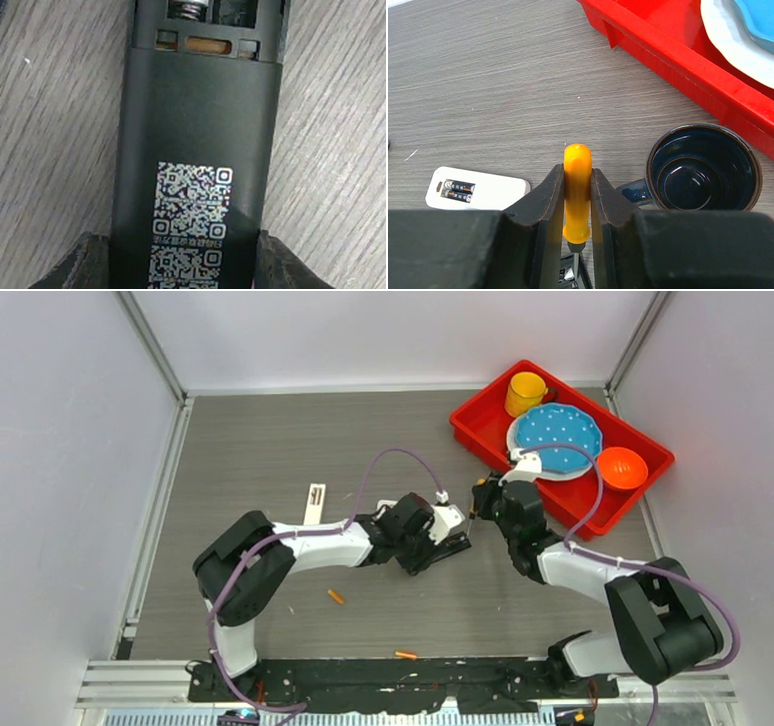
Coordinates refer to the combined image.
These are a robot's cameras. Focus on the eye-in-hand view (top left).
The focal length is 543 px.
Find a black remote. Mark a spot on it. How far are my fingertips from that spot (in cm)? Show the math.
Where the fingertips would meet: pixel (184, 246), depth ~ 14.9 cm
Black remote: pixel (196, 123), depth ~ 13.3 cm
Forward = object depth - fingertip depth = 13.3 - 14.9 = -1.6 cm
Right of the fingertips ~ 0.3 cm
Down from the fingertips ~ -3.2 cm
Straight-line distance = sqrt(forward**2 + right**2 + down**2) = sqrt((-1.6)**2 + 0.3**2 + (-3.2)**2) = 3.6 cm
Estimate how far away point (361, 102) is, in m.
0.15
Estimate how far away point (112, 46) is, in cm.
14.4
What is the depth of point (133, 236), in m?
0.14
